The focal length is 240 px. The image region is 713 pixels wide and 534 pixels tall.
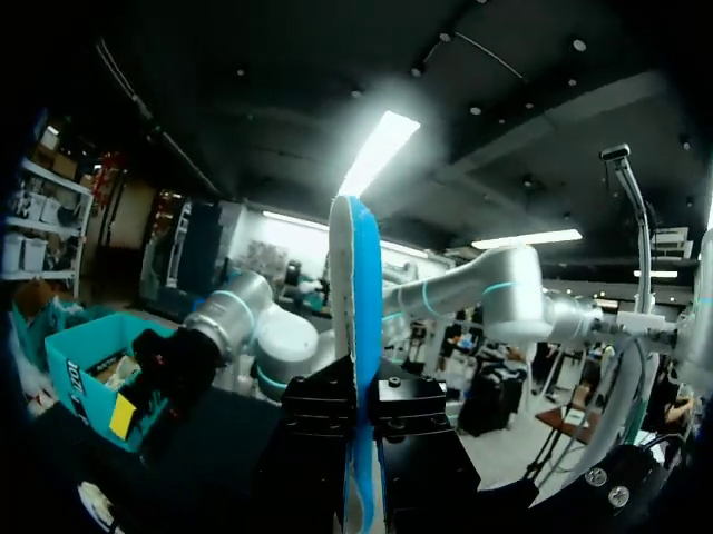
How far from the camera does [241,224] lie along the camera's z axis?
4483mm

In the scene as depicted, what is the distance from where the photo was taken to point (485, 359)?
6.144 ft

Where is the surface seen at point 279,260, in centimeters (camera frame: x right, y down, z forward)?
(-171.9, -26.0, 458.4)

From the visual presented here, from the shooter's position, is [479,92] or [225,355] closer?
[225,355]

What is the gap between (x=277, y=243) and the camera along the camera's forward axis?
462.5 cm

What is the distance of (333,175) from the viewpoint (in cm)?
362.5

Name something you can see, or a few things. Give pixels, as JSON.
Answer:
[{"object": "insole", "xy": [358, 289]}]

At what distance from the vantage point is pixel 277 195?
4595 mm

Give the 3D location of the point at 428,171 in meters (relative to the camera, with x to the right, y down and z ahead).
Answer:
(0.905, -1.426, 2.999)

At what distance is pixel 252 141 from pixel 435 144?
2662mm

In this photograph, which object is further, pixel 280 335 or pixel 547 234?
pixel 547 234

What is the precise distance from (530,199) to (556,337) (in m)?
3.55

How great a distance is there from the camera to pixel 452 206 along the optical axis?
375.0 cm

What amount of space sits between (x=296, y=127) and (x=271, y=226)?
2505mm

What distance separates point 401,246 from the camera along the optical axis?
4.77 metres

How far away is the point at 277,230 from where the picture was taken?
15.259 feet

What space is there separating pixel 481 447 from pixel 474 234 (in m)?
4.13

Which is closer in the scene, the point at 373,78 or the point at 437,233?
the point at 373,78
